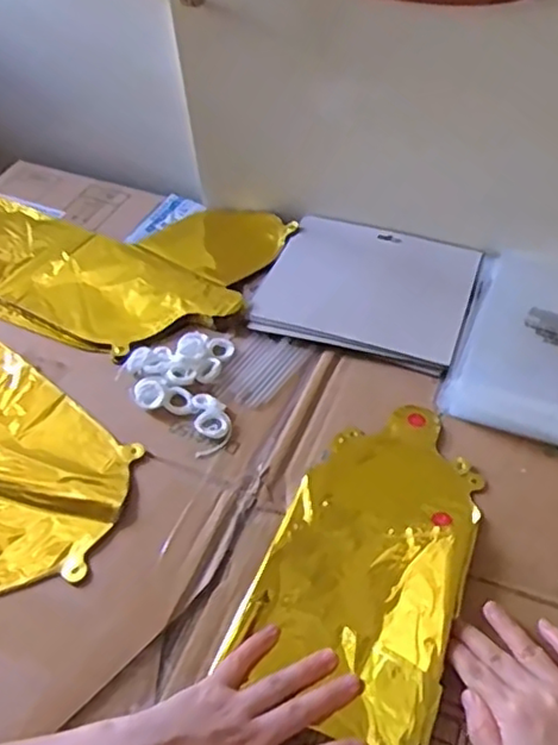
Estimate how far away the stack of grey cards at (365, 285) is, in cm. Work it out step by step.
Endpoints: (270, 267), (467, 314)
True size ≈ 20.2 cm
Size in pixels = sqrt((467 - 270)^2 + (314 - 267)^2) = 203 px
Focal length ≈ 680 px
Distance = focal length * true size / size in pixels = 680 * 20.2 / 203 = 67.7 cm
